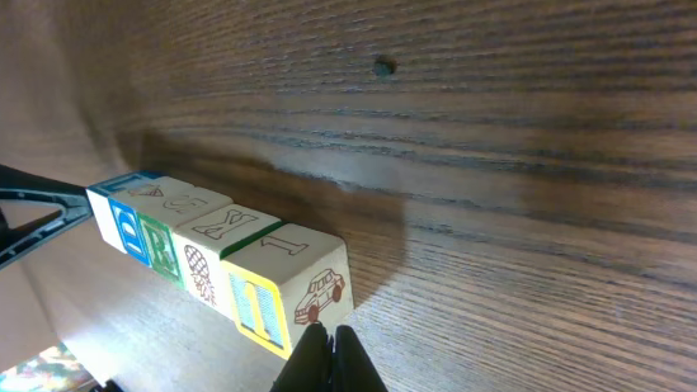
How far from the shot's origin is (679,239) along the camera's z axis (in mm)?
79

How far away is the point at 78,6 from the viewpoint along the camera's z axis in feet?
0.675

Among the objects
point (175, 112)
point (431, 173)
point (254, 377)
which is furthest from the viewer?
point (254, 377)

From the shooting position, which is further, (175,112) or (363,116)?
(175,112)

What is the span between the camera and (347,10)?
0.106 metres

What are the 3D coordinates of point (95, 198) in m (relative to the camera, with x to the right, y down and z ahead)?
(-0.124, 0.001, 0.194)

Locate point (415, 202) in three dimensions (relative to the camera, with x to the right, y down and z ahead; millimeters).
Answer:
(18, 2, 114)

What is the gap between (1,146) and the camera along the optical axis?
46.8 cm

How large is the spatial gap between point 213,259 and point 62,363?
2.626m

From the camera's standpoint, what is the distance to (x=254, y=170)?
0.513 feet

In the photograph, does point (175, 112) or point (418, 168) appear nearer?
point (418, 168)

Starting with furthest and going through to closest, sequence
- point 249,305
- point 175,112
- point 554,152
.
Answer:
point 175,112, point 249,305, point 554,152

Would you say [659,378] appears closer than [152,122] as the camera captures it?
Yes

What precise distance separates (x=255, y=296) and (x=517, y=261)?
75 mm

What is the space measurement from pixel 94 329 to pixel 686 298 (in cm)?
56.6

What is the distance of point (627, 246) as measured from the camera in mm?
85

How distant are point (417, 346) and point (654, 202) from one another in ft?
0.264

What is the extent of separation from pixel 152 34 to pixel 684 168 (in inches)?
7.15

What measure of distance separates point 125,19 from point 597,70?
0.187 m

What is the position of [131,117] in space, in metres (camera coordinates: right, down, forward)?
(-0.114, -0.041, 0.209)

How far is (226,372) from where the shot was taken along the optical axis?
0.249 meters

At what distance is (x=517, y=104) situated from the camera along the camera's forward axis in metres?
0.088

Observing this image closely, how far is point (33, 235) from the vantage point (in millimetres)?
217
